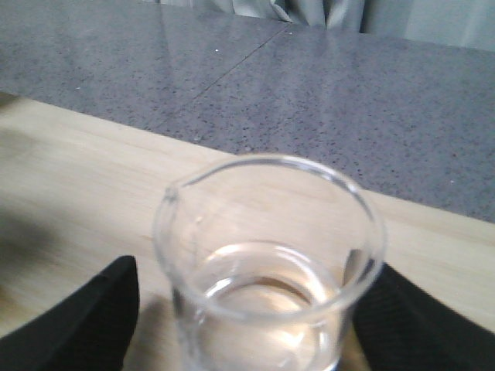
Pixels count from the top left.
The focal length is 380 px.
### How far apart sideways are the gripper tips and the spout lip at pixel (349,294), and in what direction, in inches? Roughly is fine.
1 to the right

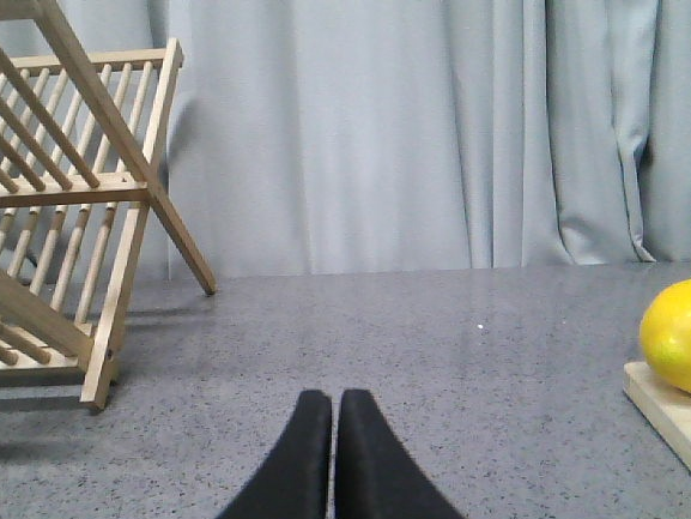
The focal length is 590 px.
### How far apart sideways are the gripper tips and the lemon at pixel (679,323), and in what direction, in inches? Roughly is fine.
7 to the right

